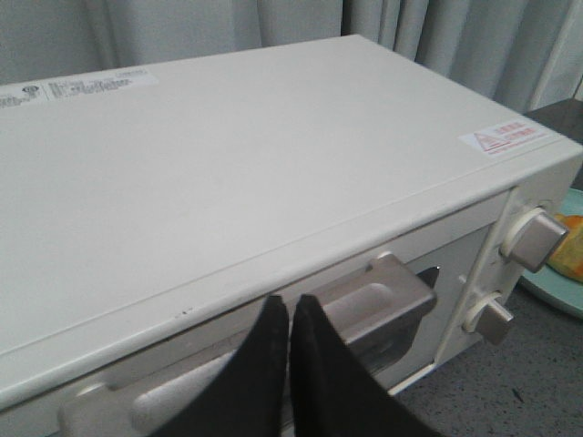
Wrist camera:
How deep is the plate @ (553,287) relative to the fingertips, in the gripper's pointing direction? Use a full sentence.

The remaining forward travel before the fingers are even with the plate is 28 cm.

State whether the plate appears left or right of the gripper. Use a full sentence.

Measured against the claw, the plate lies right.

